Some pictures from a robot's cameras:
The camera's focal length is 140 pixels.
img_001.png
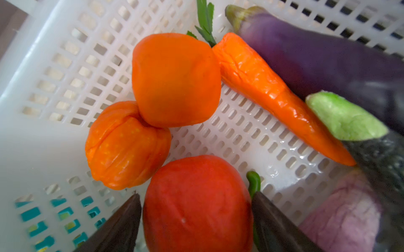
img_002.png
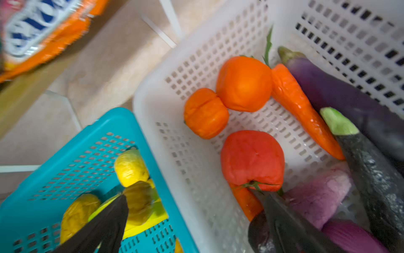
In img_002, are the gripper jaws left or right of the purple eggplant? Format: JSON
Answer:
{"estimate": "left"}
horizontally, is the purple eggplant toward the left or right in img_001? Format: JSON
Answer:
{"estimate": "right"}
